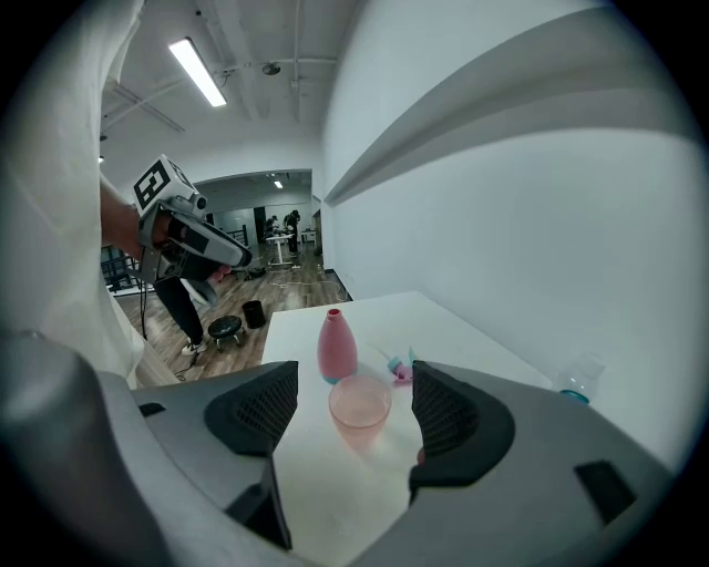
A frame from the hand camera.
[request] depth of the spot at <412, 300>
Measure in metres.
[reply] Maybe 0.65 m.
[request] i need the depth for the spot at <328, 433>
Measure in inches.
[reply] About 9 in from the camera.
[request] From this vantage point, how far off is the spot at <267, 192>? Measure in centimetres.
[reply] Its depth is about 441 cm.
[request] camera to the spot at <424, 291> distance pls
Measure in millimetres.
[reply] Depth: 743 mm.
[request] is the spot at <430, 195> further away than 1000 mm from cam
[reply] No
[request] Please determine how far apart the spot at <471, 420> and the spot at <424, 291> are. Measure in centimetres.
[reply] About 77 cm, straight-line.
